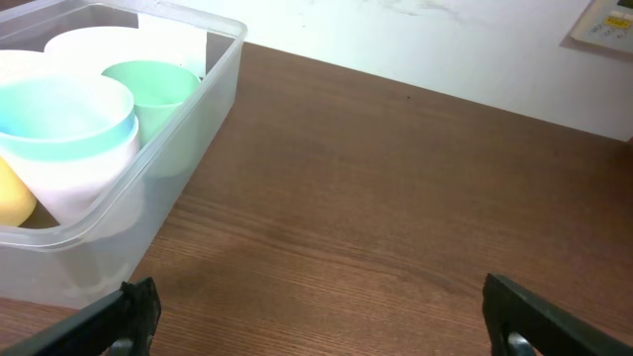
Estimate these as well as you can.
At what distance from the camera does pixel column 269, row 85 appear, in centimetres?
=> 48.4
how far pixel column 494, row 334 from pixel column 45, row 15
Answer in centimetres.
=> 42.7
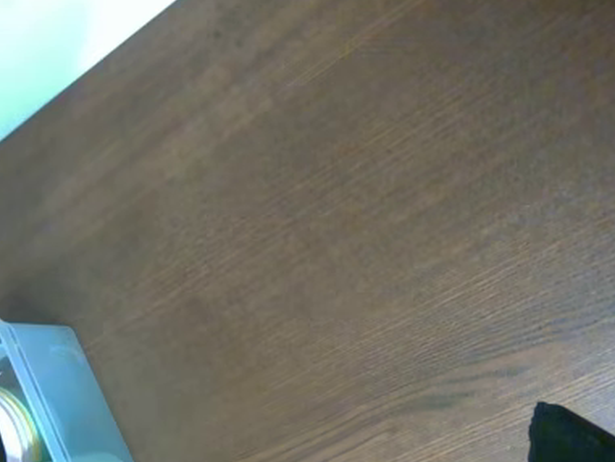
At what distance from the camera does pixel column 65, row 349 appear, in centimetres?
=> 44.4
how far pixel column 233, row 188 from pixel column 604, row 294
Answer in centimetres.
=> 28.6
